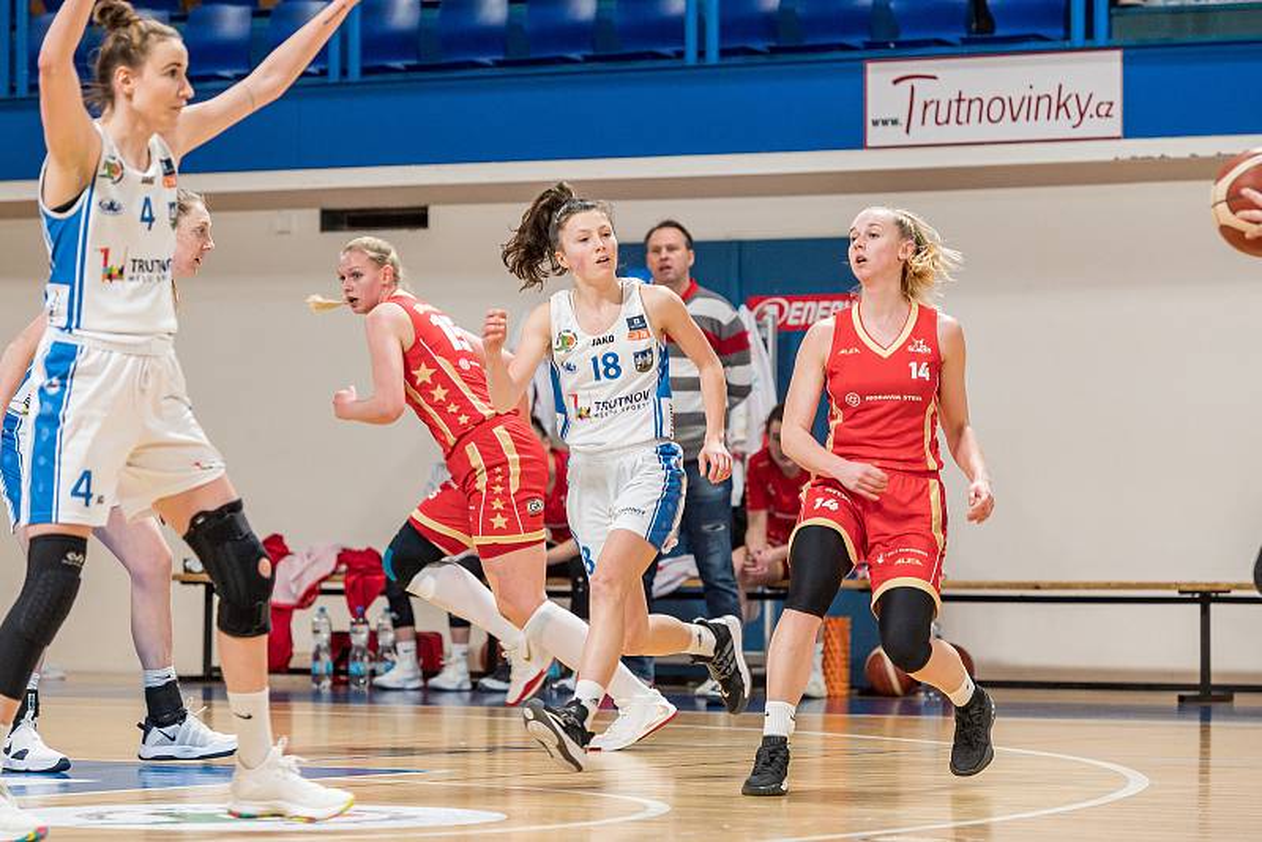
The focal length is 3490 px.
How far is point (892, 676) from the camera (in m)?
18.198
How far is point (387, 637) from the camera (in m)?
19.995
